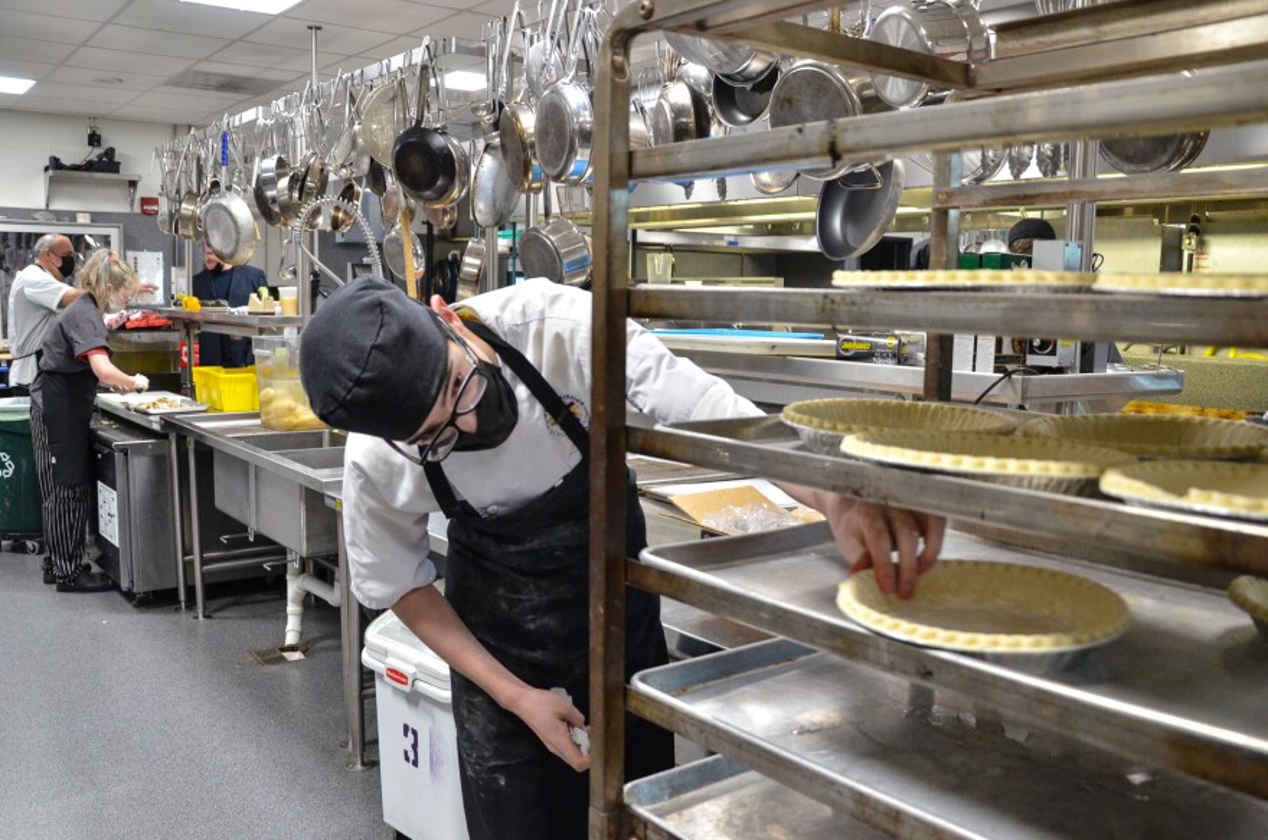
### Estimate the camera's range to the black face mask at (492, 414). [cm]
190.6 centimetres

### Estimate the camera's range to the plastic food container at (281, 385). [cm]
415.1 centimetres

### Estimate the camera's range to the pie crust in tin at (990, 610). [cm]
157.7 centimetres

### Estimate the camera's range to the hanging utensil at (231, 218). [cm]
479.2 centimetres

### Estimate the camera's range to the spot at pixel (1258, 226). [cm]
567.4 centimetres

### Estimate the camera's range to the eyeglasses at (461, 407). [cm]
186.9 centimetres

